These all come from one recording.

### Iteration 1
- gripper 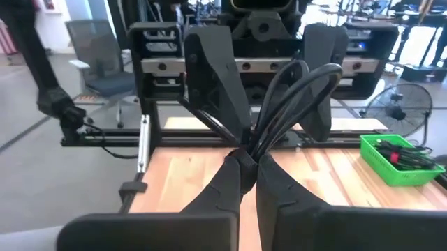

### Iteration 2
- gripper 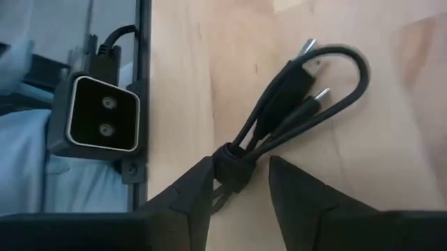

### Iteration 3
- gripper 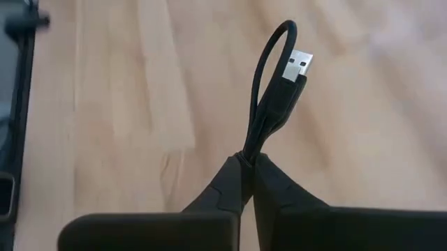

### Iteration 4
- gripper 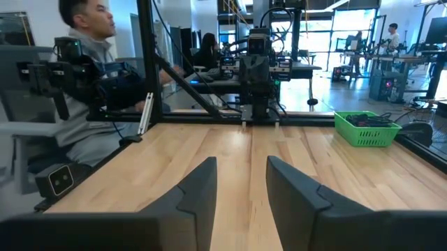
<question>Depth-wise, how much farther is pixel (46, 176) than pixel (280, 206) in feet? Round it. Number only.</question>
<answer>1</answer>
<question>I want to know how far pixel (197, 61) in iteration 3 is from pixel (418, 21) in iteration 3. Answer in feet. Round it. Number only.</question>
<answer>1</answer>
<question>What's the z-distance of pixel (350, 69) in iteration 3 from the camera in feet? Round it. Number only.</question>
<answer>1</answer>
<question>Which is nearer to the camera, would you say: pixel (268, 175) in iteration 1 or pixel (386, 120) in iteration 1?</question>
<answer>pixel (268, 175) in iteration 1</answer>
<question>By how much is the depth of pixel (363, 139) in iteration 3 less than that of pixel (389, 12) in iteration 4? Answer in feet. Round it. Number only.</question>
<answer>12</answer>
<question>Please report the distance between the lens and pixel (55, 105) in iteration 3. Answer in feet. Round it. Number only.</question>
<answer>1</answer>
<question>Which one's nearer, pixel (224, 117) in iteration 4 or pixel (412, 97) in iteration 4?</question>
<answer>pixel (224, 117) in iteration 4</answer>
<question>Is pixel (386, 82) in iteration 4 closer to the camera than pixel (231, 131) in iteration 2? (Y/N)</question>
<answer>N.</answer>
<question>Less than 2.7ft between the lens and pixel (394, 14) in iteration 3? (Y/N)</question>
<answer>Y.</answer>
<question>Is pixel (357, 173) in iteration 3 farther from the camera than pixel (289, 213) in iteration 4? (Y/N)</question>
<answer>Y.</answer>
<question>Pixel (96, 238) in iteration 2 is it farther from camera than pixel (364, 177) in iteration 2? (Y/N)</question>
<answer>N.</answer>
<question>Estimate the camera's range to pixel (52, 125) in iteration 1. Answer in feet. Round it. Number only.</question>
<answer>8</answer>
